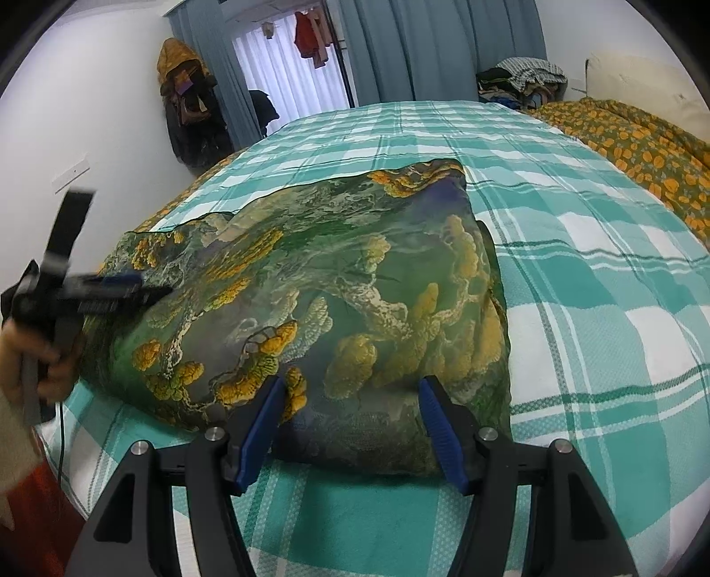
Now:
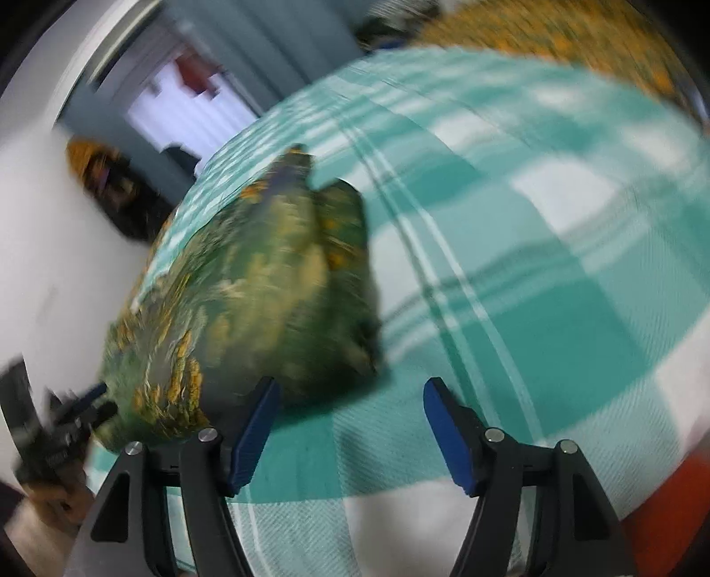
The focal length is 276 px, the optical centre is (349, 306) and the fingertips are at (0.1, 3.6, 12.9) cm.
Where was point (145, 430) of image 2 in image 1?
[141, 397]
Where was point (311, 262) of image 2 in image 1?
[489, 325]
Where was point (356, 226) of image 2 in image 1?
[501, 285]
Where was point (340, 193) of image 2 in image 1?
[487, 240]
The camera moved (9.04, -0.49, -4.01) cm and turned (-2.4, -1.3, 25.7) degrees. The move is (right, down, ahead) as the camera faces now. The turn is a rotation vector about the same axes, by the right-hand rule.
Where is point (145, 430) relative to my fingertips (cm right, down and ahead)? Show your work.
Match in image 1: (141, 397)
Lens distortion: too large to triangulate
Depth ≈ 18.2 cm
Right of the camera ≈ -18.8 cm
Down from the camera ≈ 11.5 cm
Offset = (right, down, depth) − fingertips = (-18.8, 11.5, 18.2) − (0.1, 3.6, 12.9) = (-18.9, 7.9, 5.3) cm
Between the fingers? no
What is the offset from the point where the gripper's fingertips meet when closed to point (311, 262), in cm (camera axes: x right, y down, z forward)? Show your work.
Match in image 1: (489, 325)
Lens distortion: small
With the camera's turn undone = (489, 325) rotated by (2.4, 1.3, -25.7) degrees = (489, 249)
Disparity in x = 489 − 311 = 178 px
Pixels from centre = 489 − 349 = 140 px
Depth = (focal length × move right − pixels from centre × move ahead) / disparity = (276 × 9.04 − 140 × (-4.01)) / 178 = (2495.04 − (-561.4)) / 178 = 3056.44 / 178 = 17.2 cm
Right of the camera = (x − centre x) × depth / focal length = (311 − 349) × 17.2 / 276 = -2.4 cm
Down from the camera = (y − centre y) × depth / focal length = (262 − 306) × 17.2 / 276 = -2.7 cm
Offset = (right, down, depth) − fingertips = (-2.4, -2.7, 17.2) − (0.1, 3.6, 12.9) = (-2.5, -6.3, 4.3) cm
Between the fingers? no
